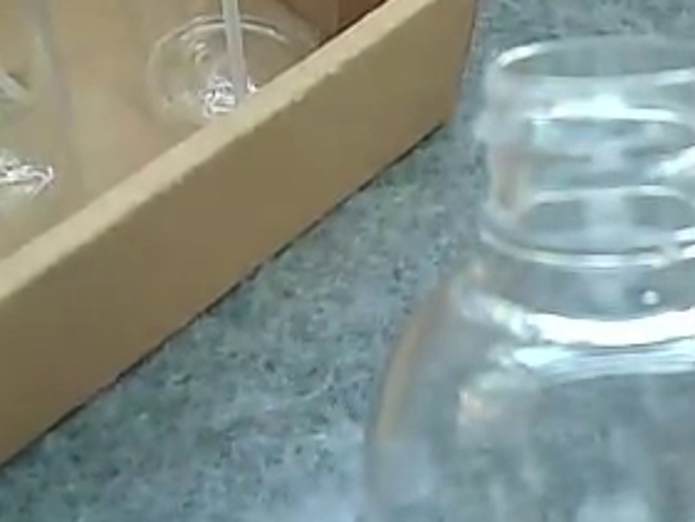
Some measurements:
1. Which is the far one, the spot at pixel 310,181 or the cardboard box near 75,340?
The spot at pixel 310,181
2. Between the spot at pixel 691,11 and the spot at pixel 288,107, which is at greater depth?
The spot at pixel 691,11
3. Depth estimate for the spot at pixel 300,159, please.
19.9 cm
